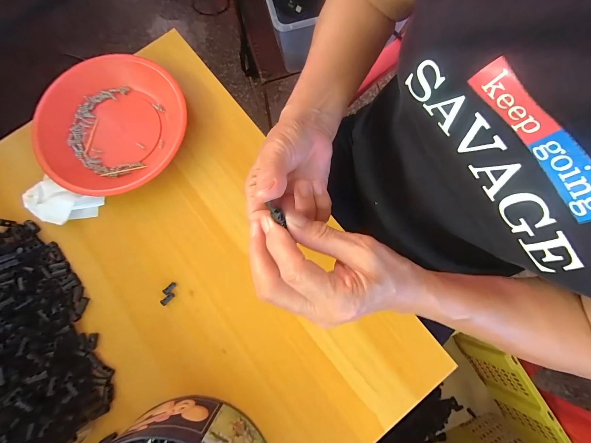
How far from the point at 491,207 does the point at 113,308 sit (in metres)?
0.409

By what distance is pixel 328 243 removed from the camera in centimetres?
19.5

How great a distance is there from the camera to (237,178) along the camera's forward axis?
0.365 meters

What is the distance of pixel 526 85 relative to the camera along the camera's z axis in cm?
15.2

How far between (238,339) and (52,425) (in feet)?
0.654

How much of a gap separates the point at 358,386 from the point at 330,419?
0.153 ft

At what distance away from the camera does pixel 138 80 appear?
1.241ft

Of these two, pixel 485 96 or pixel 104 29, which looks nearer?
pixel 485 96

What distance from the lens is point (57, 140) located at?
0.360 metres

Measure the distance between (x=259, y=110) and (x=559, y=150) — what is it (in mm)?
924

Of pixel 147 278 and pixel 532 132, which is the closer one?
pixel 532 132

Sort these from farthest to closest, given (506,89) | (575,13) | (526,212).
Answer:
1. (526,212)
2. (506,89)
3. (575,13)

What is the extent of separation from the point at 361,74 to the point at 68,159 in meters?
0.387

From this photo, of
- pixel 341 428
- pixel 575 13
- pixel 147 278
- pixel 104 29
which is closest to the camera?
pixel 575 13

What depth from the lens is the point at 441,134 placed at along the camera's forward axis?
0.694 feet

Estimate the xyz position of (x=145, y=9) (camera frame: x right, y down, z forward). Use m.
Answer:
(-0.581, -0.822, 1.047)

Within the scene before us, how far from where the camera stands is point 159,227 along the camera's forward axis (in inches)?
13.64

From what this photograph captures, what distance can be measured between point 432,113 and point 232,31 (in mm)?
1061

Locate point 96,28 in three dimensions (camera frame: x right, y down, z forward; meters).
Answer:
(-0.745, -0.721, 1.011)

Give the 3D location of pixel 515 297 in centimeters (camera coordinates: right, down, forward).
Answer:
(20.7, 7.1, 25.4)

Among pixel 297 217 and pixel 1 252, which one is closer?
pixel 297 217

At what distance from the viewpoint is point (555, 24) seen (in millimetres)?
134

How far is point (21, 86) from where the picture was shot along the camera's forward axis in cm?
101.9
